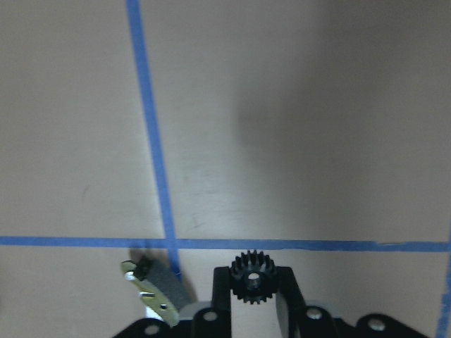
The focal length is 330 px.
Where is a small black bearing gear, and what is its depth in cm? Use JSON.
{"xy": [254, 283], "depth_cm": 14.2}
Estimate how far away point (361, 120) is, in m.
0.24
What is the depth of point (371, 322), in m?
0.10
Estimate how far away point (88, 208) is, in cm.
28.8
